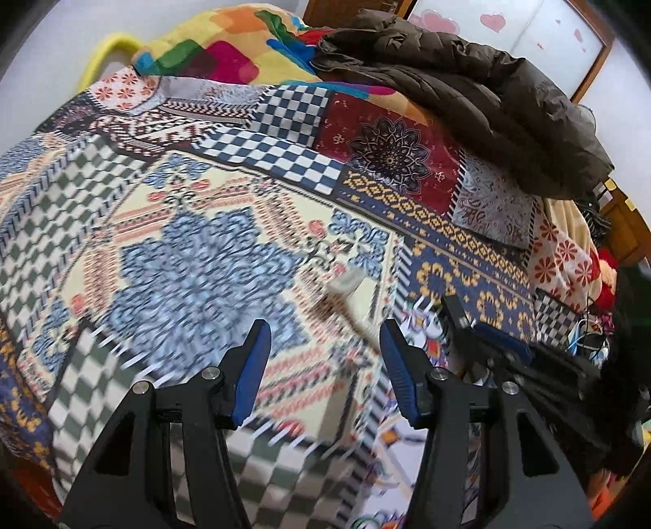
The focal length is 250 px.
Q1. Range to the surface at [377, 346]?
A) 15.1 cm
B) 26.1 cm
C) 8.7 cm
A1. A

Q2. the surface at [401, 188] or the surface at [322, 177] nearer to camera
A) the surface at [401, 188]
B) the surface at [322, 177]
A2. B

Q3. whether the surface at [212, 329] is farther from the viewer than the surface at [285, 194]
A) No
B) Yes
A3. A

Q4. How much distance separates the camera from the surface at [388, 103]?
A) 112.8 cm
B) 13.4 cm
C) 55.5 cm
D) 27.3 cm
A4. D

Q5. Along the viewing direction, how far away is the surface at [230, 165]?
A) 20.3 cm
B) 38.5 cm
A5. A

